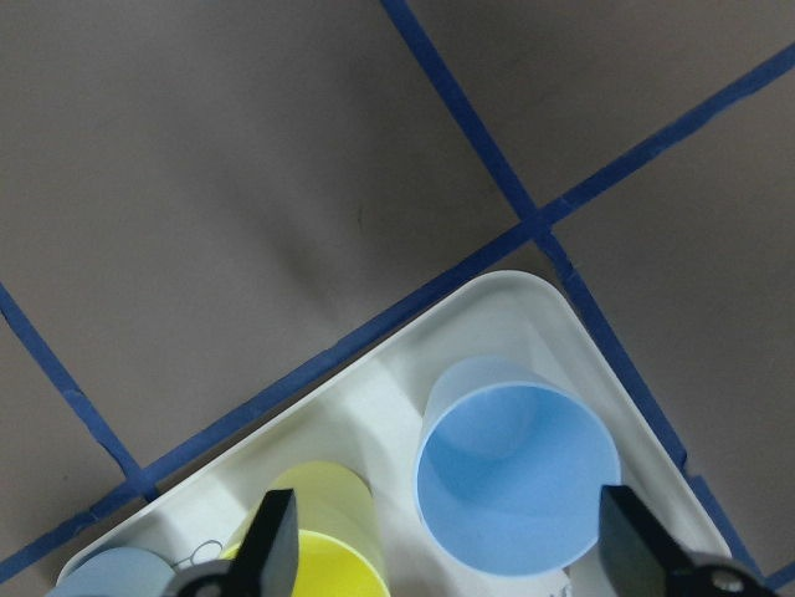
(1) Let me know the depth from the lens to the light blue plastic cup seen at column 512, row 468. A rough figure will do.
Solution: 28 centimeters
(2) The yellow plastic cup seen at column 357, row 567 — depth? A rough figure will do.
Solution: 27 centimeters
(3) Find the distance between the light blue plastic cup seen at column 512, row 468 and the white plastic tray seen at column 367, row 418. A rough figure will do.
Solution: 8 centimeters
